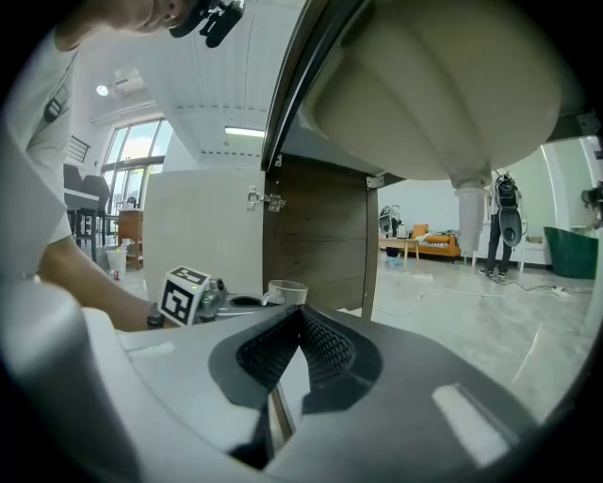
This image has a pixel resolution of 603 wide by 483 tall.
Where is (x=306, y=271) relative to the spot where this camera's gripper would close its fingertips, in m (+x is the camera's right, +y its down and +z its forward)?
(0.023, 0.056, 0.335)

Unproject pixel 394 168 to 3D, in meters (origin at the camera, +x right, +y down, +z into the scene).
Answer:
(0.186, -0.137, 0.241)

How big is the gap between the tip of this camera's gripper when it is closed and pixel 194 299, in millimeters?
148

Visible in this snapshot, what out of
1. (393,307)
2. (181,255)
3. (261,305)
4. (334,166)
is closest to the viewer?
(261,305)

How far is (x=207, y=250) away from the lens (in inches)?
13.34

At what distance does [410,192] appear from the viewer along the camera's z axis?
3395mm

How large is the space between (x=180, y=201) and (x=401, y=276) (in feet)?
7.001

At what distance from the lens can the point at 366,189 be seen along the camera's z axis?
20.86 inches

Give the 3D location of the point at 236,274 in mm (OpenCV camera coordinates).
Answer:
(-175, 100, 355)

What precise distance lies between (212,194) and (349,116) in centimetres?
35.8

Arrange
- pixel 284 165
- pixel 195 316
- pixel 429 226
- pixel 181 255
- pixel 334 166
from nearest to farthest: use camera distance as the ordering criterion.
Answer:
pixel 195 316, pixel 181 255, pixel 284 165, pixel 334 166, pixel 429 226

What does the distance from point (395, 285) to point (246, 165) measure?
483.4 centimetres

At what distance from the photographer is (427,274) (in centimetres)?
157.4

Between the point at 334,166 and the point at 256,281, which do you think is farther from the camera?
the point at 334,166

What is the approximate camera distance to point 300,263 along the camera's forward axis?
1.424ft

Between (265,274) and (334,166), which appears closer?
(265,274)

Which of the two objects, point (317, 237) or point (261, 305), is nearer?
point (261, 305)

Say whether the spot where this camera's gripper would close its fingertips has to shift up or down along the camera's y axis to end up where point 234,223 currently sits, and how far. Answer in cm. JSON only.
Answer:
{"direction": "up", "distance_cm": 8.8}

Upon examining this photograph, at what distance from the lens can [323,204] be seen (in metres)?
0.462

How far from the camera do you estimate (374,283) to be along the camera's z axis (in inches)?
21.36

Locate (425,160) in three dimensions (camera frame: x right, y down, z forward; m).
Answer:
(0.201, -0.123, 0.172)

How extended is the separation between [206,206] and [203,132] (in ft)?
13.187

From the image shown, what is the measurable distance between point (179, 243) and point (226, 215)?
6.28 inches

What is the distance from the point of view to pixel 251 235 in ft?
1.186

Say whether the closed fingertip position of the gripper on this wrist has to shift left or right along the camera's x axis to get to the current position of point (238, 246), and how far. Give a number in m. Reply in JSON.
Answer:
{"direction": "left", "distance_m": 0.157}

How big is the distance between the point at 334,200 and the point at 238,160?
4722 millimetres

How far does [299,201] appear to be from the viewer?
1.418 ft
